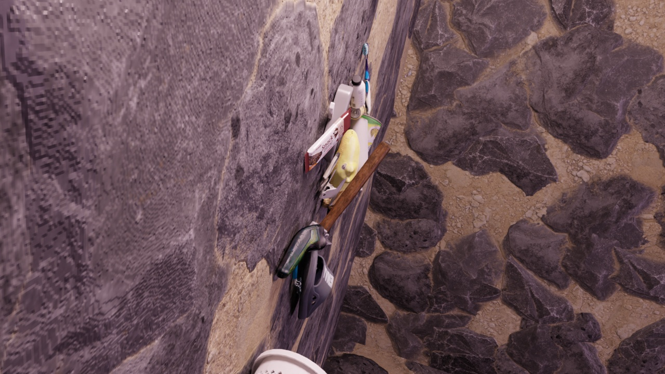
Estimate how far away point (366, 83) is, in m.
1.228
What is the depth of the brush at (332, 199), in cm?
131.6
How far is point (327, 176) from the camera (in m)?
1.082
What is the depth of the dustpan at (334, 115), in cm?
103.8
